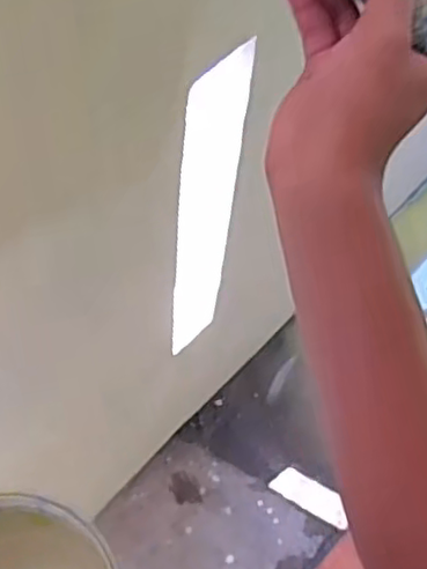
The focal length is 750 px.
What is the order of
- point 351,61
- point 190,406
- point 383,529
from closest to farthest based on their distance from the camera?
1. point 351,61
2. point 383,529
3. point 190,406

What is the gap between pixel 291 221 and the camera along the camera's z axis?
41.0 cm

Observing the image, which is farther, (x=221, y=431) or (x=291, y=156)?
(x=221, y=431)

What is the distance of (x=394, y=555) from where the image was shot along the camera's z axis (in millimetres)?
414

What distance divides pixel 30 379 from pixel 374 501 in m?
0.46

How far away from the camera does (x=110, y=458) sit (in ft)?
4.73

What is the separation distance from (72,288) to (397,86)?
440mm

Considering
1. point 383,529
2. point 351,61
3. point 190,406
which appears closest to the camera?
point 351,61

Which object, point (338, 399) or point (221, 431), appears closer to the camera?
point (338, 399)

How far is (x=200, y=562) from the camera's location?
4.785 feet

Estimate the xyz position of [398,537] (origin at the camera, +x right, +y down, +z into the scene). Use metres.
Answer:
(0.102, 0.140, 0.413)

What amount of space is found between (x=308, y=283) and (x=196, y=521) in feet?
3.89

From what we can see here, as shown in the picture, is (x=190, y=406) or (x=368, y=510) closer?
(x=368, y=510)

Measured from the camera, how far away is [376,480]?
41.6 cm

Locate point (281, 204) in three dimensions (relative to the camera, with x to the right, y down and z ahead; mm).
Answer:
(36, -42, 412)

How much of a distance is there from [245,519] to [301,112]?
1.24 m

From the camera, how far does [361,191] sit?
0.38m

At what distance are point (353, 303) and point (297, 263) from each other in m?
0.04

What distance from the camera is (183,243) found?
109.4 centimetres

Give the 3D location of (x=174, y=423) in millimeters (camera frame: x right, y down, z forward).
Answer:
(-82, 292, 1535)

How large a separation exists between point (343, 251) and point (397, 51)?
9.7 centimetres

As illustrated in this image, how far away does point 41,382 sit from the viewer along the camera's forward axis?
78.4 centimetres

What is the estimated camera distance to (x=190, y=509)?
1.50m
